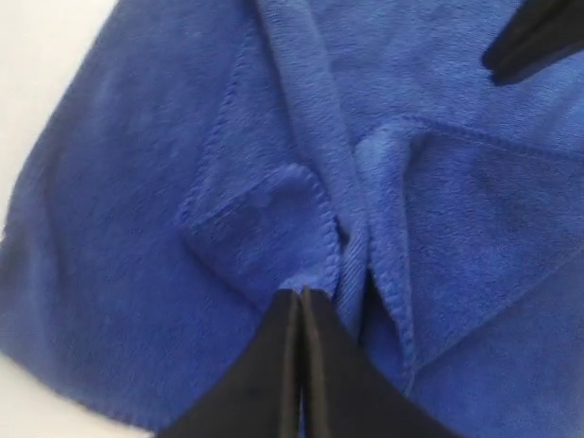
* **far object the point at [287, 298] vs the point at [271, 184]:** The point at [271, 184].
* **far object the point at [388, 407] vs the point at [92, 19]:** The point at [92, 19].
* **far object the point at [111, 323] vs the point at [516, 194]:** The point at [516, 194].
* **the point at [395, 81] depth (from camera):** 22.9 centimeters.
